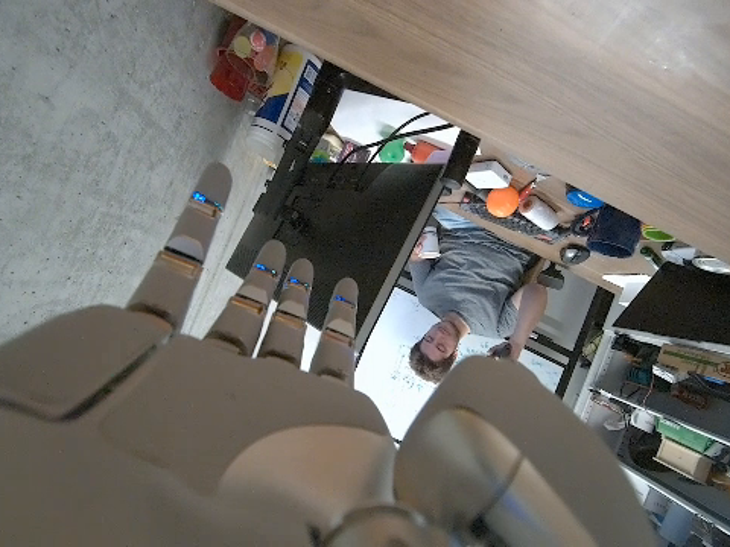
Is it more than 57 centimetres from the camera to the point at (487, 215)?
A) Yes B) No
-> A
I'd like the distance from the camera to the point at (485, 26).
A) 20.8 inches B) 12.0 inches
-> B
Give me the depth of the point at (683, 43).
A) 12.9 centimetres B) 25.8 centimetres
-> B
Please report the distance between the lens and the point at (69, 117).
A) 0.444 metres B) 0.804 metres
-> A
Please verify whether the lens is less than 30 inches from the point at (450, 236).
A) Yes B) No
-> B
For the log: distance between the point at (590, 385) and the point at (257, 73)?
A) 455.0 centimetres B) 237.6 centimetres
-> B
